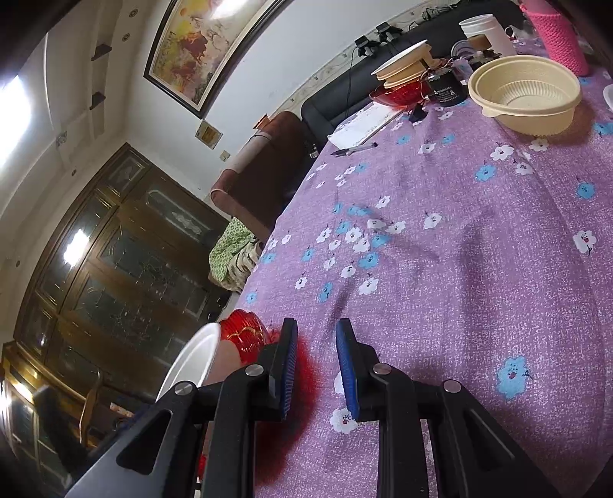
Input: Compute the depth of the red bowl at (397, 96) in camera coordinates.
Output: The red bowl at (397, 96) is at a depth of 33.6 cm.
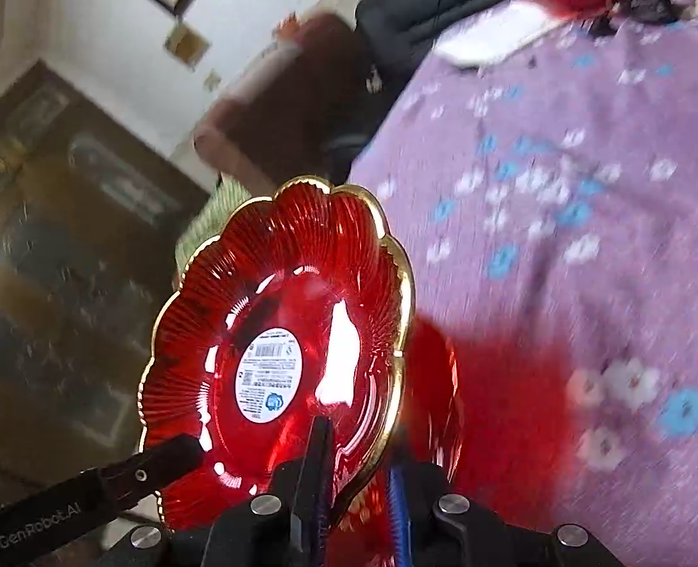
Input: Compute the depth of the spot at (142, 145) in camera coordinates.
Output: The spot at (142, 145) is at a depth of 291.5 cm.
